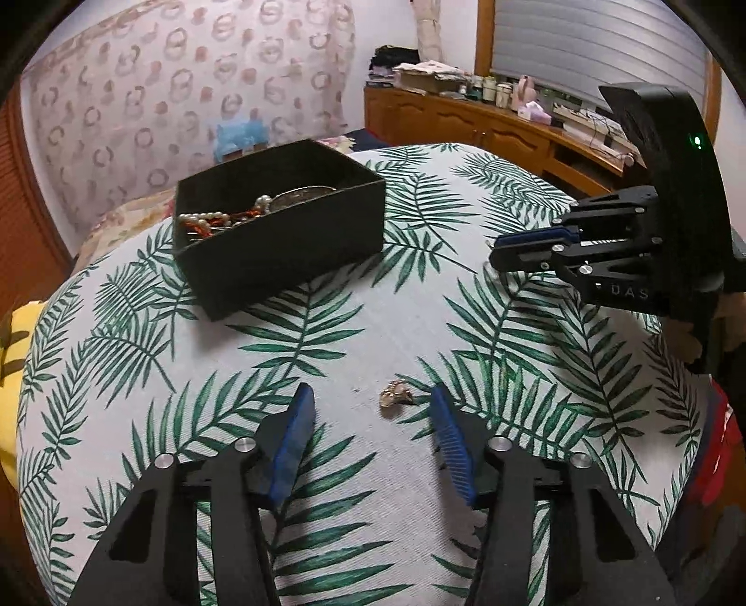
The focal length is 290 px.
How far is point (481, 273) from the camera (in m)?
0.19
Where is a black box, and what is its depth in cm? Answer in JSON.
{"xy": [231, 270], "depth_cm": 14.1}
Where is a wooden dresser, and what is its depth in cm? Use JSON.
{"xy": [400, 116], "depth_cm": 157.5}
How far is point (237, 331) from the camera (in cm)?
15.6
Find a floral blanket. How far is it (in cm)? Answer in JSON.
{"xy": [130, 377], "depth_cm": 13.0}
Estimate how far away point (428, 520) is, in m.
0.10
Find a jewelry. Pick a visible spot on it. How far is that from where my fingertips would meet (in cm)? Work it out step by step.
Where the fingertips would meet: pixel (372, 392), depth: about 13.1 cm
Jewelry: pixel (397, 392), depth: about 13.0 cm
Ahead = object depth - fingertip depth = 13.0 - 13.1 = -0.1 cm
Right of the fingertips: about 1.2 cm
Down from the fingertips: about 0.0 cm
Distance = sqrt(ahead^2 + right^2 + down^2) = sqrt((-0.1)^2 + 1.2^2 + 0.0^2) = 1.2 cm
